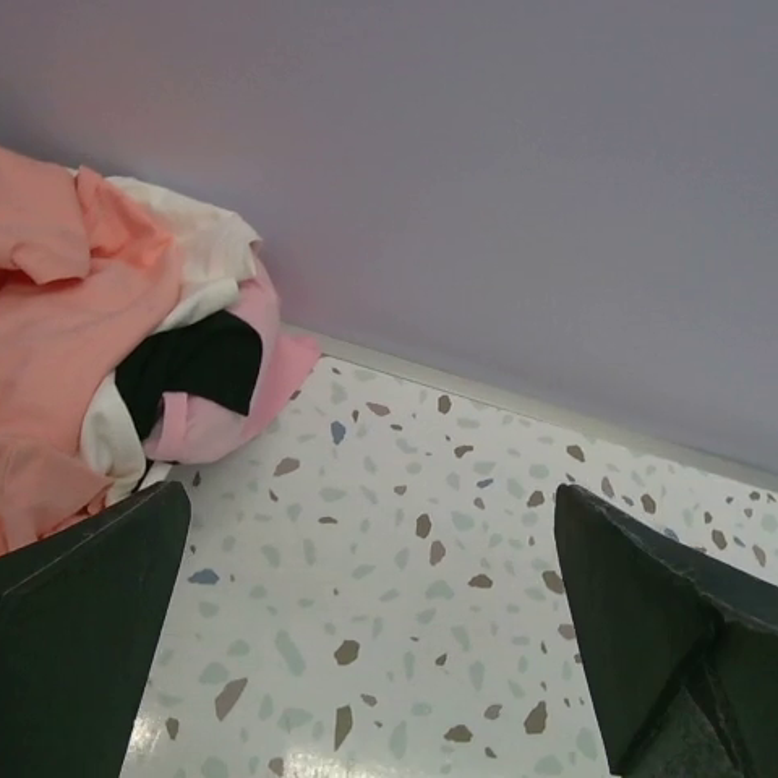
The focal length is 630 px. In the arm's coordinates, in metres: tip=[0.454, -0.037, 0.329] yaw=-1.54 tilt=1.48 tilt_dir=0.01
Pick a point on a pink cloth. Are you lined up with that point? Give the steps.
Pink cloth: at (196, 430)
Where the gripper would land if it went straight down: (264, 721)
Error right in the picture ≈ -0.066 m
Error up in the picture ≈ 0.142 m
Picture right, in the arm's axes = (cos(yaw), sin(yaw)) = (cos(-1.54), sin(-1.54)) = (0.031, -1.000)
Picture up, in the arm's axes = (-sin(yaw), cos(yaw)) = (1.000, 0.031)
Move = error right × picture right + error up × picture up = -0.066 × (0.031, -1.000) + 0.142 × (1.000, 0.031) = (0.140, 0.070) m
New position = tip + move = (0.454, -0.037) + (0.140, 0.070) = (0.594, 0.033) m
Length of the move = √(0.140² + 0.070²) = 0.157 m
Lined up (within 0.02 m)? 0.157 ≥ 0.02, so no
